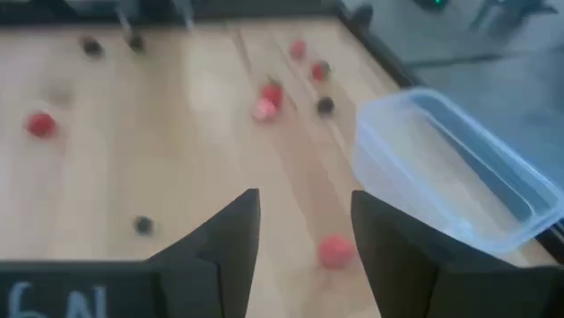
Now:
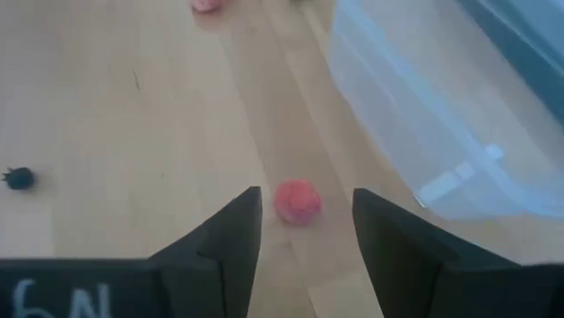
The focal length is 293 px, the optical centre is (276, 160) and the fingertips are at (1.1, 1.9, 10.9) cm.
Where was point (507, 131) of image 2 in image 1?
[474, 210]
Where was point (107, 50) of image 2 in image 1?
[195, 142]
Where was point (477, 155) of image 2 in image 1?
[455, 224]
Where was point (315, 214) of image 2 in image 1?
[349, 261]
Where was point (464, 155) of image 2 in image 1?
[446, 225]
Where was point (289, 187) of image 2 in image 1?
[327, 241]
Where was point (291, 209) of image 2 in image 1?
[330, 257]
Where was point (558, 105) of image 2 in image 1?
[505, 196]
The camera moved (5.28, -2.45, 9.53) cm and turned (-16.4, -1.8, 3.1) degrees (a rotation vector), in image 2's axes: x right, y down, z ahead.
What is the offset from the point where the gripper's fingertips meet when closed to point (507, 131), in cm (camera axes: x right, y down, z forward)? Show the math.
In image 1: (474, 210)
Lens distortion: small
Without the rotation = (474, 210) rotated by (16.4, 1.8, -3.1) degrees = (487, 114)
Parallax in x = 487 - 507 = -20 px
Pixels from centre = 487 - 276 = 211 px
Depth = (focal length · move right - pixels from centre · move ahead) / parallax = (293 · 5.28 - 211 · 9.53) / (-20) = (1547.04 - 2010.83) / (-20) = -463.79 / (-20) = 23.2 cm
Right of the camera ≈ 18.6 cm
Down from the camera ≈ -2.3 cm
From the fingertips = (right, down, depth) - fingertips = (18.6, -2.3, 23.2) - (1.1, 1.9, 10.9) = (17.5, -4.2, 12.3) cm
Between the fingers? no
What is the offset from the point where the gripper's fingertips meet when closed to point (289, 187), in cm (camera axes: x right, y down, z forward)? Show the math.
In image 1: (327, 241)
Lens distortion: small
Without the rotation = (327, 241) rotated by (16.4, 1.8, -3.1) degrees = (337, 152)
Parallax in x = 337 - 289 = 48 px
Pixels from centre = 337 - 276 = 61 px
Depth = (focal length · move right - pixels from centre · move ahead) / parallax = (293 · 5.28 - 61 · 9.53) / 48 = (1547.04 - 581.33) / 48 = 965.71 / 48 = 20.1 cm
Right of the camera = (x - centre x) · depth / focal length = (289 - 276) · 20.1 / 293 = 0.9 cm
Down from the camera = (y - centre y) · depth / focal length = (187 - 160) · 20.1 / 293 = 1.9 cm
From the fingertips = (right, down, depth) - fingertips = (0.9, 1.9, 20.1) - (1.1, 1.9, 10.9) = (-0.2, 0.0, 9.2) cm
Between the fingers? no
